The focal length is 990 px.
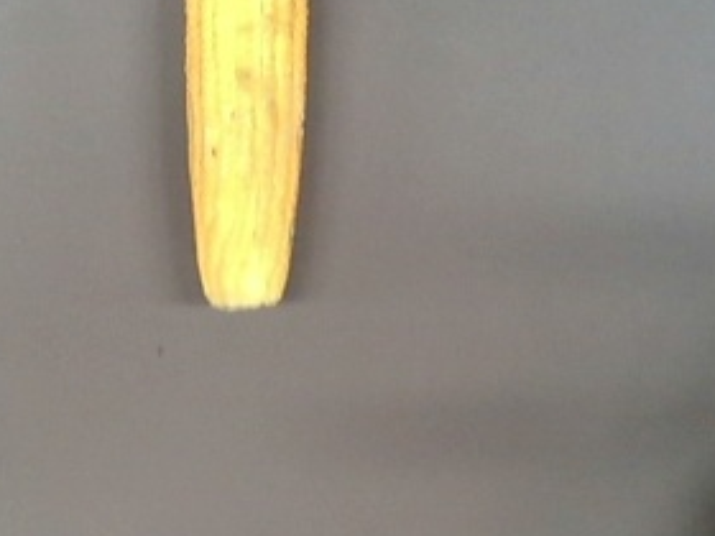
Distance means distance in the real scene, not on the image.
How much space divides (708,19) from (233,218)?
9.16 inches

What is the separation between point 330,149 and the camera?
464 millimetres

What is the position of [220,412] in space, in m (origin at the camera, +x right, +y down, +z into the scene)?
(-0.068, 0.072, 0.485)

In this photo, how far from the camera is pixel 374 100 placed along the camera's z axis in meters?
0.462

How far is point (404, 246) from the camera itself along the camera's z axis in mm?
478

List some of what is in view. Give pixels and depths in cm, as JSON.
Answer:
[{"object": "corn", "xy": [246, 128], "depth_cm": 41.3}]

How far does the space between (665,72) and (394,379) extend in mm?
188

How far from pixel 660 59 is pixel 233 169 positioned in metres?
0.203

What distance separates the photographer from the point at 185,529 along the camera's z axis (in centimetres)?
49.7

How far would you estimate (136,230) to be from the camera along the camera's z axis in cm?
46.1

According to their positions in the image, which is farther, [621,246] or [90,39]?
[621,246]

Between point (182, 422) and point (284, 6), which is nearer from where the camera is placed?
point (284, 6)

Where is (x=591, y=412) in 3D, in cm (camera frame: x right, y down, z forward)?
(11.6, 7.3, 50.8)

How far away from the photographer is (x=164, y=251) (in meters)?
0.465

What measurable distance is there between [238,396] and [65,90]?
0.168 meters

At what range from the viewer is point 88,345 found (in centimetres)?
47.0

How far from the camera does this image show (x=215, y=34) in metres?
0.406
